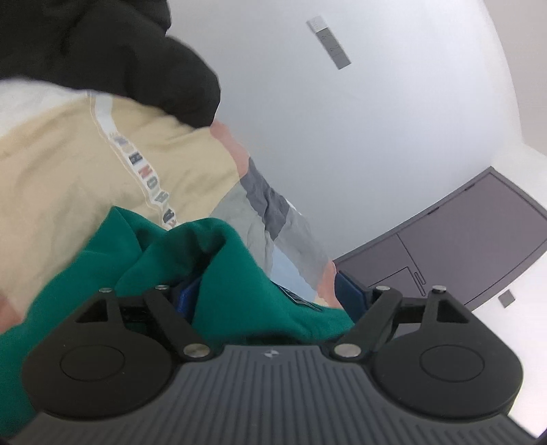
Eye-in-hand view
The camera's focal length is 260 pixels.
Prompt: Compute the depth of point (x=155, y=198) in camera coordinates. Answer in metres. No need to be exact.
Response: 0.28 metres

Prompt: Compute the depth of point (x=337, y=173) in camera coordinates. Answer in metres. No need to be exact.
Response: 1.61 metres

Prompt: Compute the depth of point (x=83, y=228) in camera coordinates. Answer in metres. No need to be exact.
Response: 0.16 metres

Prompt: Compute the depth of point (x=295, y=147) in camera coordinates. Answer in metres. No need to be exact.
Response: 1.51 metres

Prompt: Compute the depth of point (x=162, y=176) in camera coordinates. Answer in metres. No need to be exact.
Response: 0.31 metres

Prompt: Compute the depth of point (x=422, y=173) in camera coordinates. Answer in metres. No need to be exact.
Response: 1.61 metres

